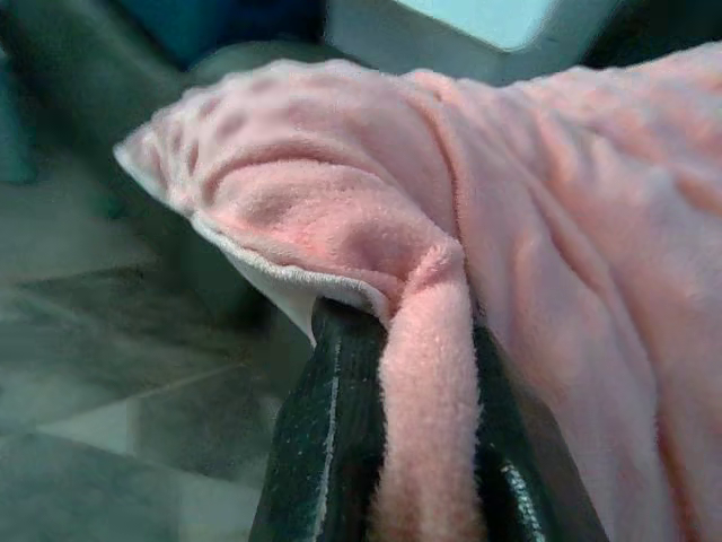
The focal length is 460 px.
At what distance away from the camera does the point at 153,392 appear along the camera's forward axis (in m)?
0.877

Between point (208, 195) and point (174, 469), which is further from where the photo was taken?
point (174, 469)

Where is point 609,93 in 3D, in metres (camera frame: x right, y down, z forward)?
(0.104, -0.077, 0.192)

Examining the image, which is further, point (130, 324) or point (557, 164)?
point (130, 324)

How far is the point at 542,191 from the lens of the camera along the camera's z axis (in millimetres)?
128

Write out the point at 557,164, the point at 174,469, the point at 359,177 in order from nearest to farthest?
the point at 359,177 → the point at 557,164 → the point at 174,469

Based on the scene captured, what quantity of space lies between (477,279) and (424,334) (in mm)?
36

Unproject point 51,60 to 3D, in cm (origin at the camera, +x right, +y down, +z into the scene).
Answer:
(-62.2, -42.9, 91.1)

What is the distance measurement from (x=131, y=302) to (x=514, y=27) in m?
0.881

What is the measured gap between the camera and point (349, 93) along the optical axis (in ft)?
0.386

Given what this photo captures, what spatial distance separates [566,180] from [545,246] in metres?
0.041

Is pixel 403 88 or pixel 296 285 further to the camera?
pixel 403 88

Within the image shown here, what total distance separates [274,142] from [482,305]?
5.6 centimetres

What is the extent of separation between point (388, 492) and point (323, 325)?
0.092ft

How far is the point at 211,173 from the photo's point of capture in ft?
0.355

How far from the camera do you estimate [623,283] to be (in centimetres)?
11.6

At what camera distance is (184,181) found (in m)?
0.125

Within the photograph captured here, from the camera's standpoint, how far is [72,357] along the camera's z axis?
2.857ft

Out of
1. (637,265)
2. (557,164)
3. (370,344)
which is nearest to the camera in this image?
(370,344)

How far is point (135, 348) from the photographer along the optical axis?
0.916m

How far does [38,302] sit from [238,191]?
40.31 inches

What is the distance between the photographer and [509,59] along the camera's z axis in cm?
57.0

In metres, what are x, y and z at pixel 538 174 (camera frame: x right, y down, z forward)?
(0.053, -0.031, 0.139)
